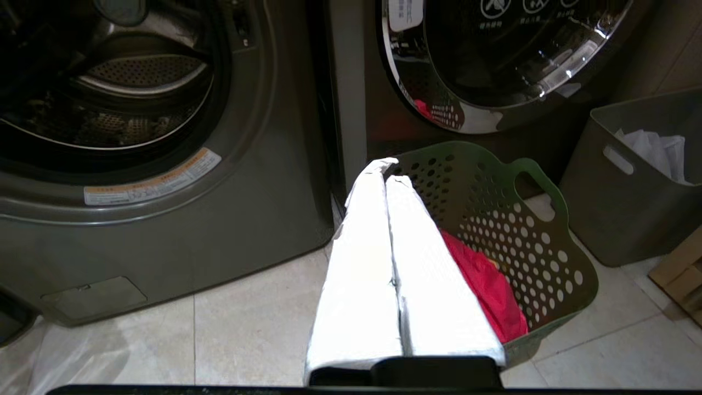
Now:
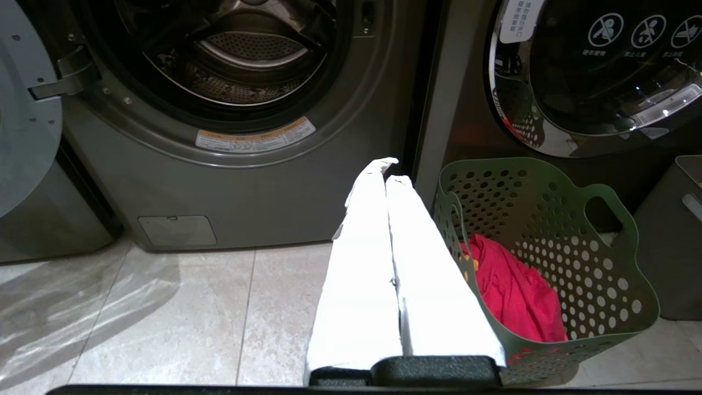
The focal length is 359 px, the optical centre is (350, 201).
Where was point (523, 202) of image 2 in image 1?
[457, 186]
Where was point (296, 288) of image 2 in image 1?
[245, 326]
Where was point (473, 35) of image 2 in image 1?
[362, 29]
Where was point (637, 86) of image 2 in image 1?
[540, 51]
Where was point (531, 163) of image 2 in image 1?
[456, 146]
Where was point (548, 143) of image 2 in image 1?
[469, 122]
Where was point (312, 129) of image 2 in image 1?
[218, 158]
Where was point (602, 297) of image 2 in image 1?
[547, 271]
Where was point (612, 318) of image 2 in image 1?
[559, 291]
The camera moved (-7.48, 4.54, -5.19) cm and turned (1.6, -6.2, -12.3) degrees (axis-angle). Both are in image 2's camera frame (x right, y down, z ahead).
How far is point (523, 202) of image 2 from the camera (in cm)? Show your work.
Same point in image 1: (457, 186)
Lens distortion: small
With the camera's turn undone = (457, 186) rotated by (-1.6, 6.2, 12.3) degrees = (500, 224)
Parallax in x = 500 − 523 = -23 px
Pixels from centre = 500 − 350 = 150 px
Depth = (focal length × move right − pixels from centre × move ahead) ÷ parallax = (359 × (-7.48) − 150 × (-5.19)) ÷ (-23) = (-2685.32 − (-778.5)) ÷ (-23) = -1906.82 ÷ (-23) = 82.9 cm
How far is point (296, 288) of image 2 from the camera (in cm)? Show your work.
Same point in image 1: (245, 326)
Lens distortion: small
With the camera's turn undone = (245, 326) rotated by (-1.6, 6.2, 12.3) degrees = (260, 313)
Parallax in x = 260 − 296 = -36 px
Pixels from centre = 260 − 350 = -90 px
Depth = (focal length × move right − pixels from centre × move ahead) ÷ parallax = (359 × (-7.48) − (-90) × (-5.19)) ÷ (-36) = (-2685.32 − 467.1) ÷ (-36) = -3152.42 ÷ (-36) = 87.6 cm
